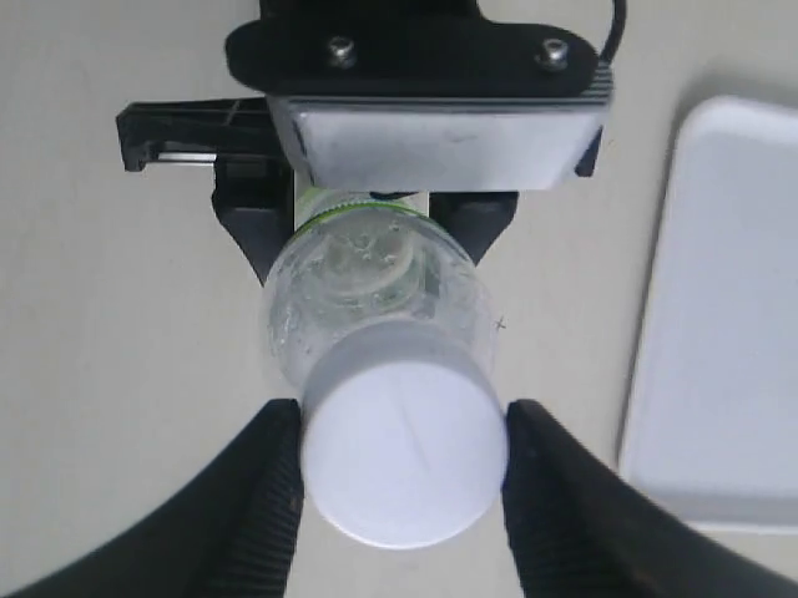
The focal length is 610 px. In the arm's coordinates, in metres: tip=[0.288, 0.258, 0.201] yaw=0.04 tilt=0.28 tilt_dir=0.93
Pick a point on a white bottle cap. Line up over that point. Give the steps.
White bottle cap: at (402, 450)
Going straight down, the gripper lands at: (319, 279)
Offset right in the picture ~ -0.005 m, ignoring height (the point only appears right of the landing spot because of the viewpoint)
Offset up in the picture ~ 0.009 m, ignoring height (the point only appears below the landing spot because of the viewpoint)
Picture right, in the arm's axes = (cos(yaw), sin(yaw)) = (cos(0.04), sin(0.04)) = (0.999, 0.040)
Picture up, in the arm's axes = (-sin(yaw), cos(yaw)) = (-0.040, 0.999)
Move = offset right * picture right + offset up * picture up = -0.005 * (0.999, 0.040) + 0.009 * (-0.040, 0.999) = (-0.005, 0.009) m
Goal = tip + move = (0.288, 0.258) + (-0.005, 0.009) = (0.283, 0.267) m
Distance to move = sqrt((-0.005)**2 + 0.009**2) = 0.010 m
Lined up to begin with (within 0.02 m)? 0.010 < 0.02, so yes
